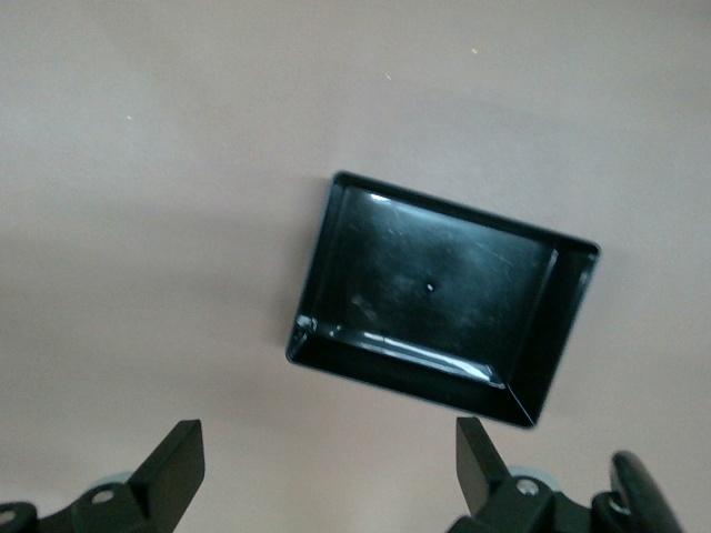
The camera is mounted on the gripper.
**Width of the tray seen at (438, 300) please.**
roughly 0.346 m

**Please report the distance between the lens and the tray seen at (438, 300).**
Its depth is about 0.607 m.

